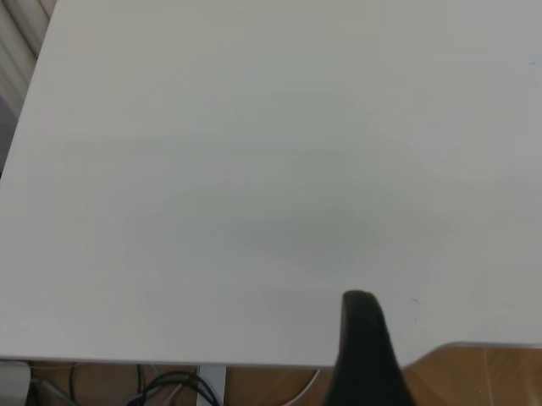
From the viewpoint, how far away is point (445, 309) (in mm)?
442

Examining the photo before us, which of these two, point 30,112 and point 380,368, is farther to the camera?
point 30,112

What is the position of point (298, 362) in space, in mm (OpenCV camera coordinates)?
(18, 125, 424)

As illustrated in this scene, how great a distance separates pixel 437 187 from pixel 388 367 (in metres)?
0.43

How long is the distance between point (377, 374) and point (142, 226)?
0.42 metres

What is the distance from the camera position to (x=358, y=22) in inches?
23.05

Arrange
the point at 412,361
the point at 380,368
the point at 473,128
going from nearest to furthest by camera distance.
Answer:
1. the point at 380,368
2. the point at 412,361
3. the point at 473,128

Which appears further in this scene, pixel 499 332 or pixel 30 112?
pixel 30 112

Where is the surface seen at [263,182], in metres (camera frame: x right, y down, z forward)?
(-0.013, -0.026, 0.500)

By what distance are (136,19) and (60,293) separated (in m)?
0.32

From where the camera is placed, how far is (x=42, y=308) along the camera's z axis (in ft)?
1.47

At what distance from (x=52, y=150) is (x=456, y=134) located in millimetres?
401

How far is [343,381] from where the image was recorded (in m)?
0.09

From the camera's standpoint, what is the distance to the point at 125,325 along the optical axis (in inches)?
17.36

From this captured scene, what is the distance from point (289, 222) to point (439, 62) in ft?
0.81

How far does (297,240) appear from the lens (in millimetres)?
473

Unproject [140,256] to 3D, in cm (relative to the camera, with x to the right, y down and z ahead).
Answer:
(-12.3, 4.3, 46.8)

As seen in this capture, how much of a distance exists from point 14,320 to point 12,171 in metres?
0.15

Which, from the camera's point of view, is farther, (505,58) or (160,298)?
(505,58)

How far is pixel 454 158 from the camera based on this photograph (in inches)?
19.99

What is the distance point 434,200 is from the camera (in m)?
0.49

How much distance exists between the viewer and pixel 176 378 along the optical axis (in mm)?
1292

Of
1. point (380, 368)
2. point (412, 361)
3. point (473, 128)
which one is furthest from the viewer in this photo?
point (473, 128)
